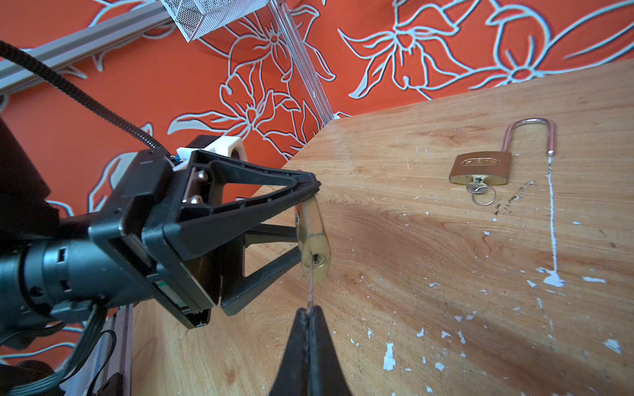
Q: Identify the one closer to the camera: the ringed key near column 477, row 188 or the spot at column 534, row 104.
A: The ringed key near column 477, row 188 is closer to the camera.
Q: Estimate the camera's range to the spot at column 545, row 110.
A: Approximately 30.9 cm.
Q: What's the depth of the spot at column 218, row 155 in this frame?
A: Approximately 14.3 cm.
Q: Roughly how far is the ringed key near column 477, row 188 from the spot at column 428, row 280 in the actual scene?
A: Roughly 12.5 cm.
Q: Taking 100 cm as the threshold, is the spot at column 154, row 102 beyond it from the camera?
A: No
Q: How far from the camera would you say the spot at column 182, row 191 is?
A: It's roughly 11.3 cm from the lens.
